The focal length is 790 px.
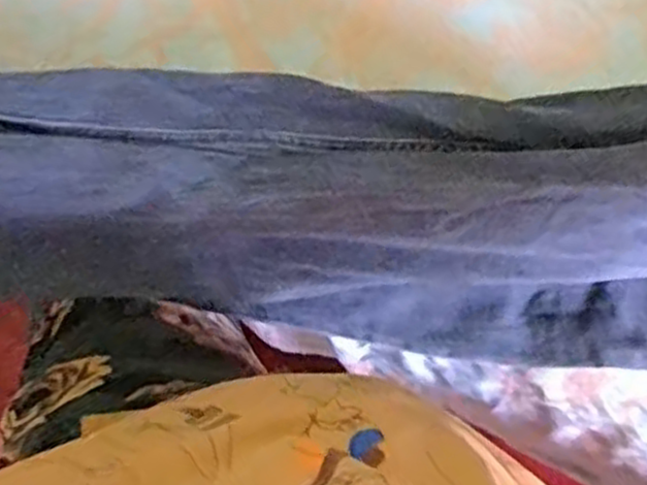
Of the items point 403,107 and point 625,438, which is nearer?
point 403,107

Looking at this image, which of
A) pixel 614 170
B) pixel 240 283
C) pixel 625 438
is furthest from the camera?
pixel 625 438

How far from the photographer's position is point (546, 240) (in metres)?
0.451

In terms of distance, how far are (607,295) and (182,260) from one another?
0.285 meters

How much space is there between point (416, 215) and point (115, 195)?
0.171 meters

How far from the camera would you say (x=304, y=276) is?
50.4 cm

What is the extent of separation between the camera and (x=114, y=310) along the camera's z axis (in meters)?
0.633

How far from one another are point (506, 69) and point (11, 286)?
38.7 cm

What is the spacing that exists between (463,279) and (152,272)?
0.200 m

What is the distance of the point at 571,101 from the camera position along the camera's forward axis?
44.6cm

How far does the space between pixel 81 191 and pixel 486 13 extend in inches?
13.72

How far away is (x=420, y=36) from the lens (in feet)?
2.000

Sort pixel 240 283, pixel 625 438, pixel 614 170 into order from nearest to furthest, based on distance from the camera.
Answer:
pixel 614 170
pixel 240 283
pixel 625 438

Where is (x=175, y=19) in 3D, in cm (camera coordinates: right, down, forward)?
(-11.7, -17.9, 63.3)

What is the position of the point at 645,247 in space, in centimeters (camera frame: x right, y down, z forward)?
(18.3, 0.2, 44.1)

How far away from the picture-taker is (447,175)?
1.440ft

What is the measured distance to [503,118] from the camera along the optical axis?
44.5 centimetres

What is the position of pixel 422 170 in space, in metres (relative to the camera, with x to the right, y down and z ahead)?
(0.057, -0.041, 0.444)

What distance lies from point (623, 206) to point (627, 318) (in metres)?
0.121

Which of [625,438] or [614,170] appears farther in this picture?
[625,438]

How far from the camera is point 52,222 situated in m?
0.478

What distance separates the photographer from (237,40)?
621mm

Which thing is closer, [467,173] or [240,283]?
[467,173]
